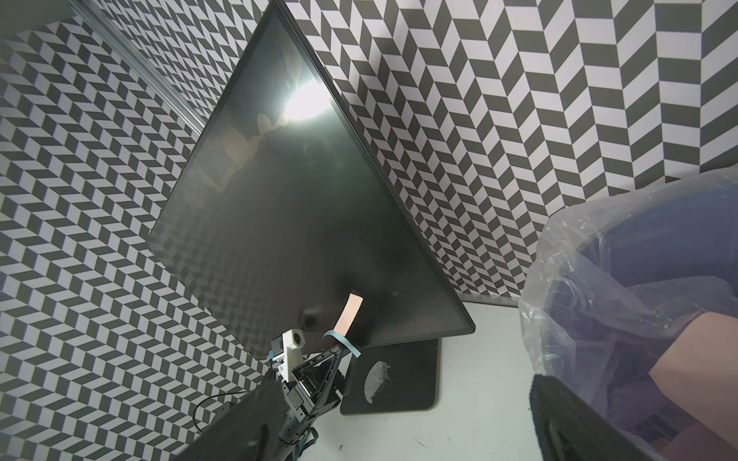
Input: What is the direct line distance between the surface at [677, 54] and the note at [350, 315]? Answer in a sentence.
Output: The direct distance between the surface at [677, 54] and the note at [350, 315] works out to 42.1 centimeters.
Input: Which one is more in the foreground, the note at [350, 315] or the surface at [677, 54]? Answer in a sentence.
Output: Of the note at [350, 315] and the surface at [677, 54], nearest the camera position is the surface at [677, 54].
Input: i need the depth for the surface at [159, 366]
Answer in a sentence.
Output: The z-distance from the camera to the surface at [159, 366] is 61.9 centimeters.
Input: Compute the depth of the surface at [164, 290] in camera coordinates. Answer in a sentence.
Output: The estimated depth of the surface at [164, 290] from the camera is 63.3 centimeters.
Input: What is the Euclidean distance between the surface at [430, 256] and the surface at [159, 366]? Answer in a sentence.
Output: Going straight from the surface at [430, 256] to the surface at [159, 366] covers 73.8 centimeters.
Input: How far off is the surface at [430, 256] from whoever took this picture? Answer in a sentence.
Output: From the viewpoint of this photo, the surface at [430, 256] is 27.4 centimeters away.
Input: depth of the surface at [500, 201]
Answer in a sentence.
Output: Looking through the camera, the surface at [500, 201] is about 41.5 centimeters away.
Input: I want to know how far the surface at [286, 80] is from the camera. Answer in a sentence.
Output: The photo places the surface at [286, 80] at a depth of 22.7 centimeters.
